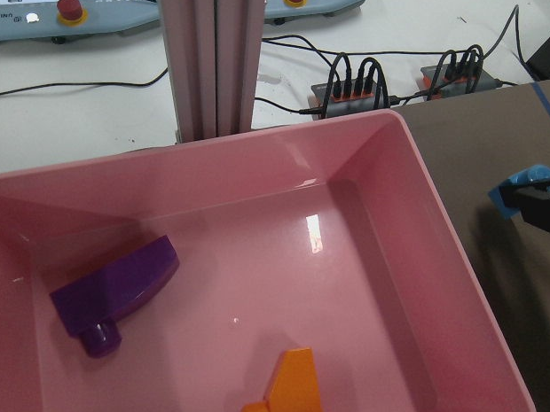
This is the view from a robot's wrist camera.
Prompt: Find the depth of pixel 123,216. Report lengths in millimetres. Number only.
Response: 355

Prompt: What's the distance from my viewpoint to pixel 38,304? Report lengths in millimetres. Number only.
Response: 331

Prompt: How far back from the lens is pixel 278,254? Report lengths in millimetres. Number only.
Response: 372

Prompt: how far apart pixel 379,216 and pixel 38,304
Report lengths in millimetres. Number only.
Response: 299

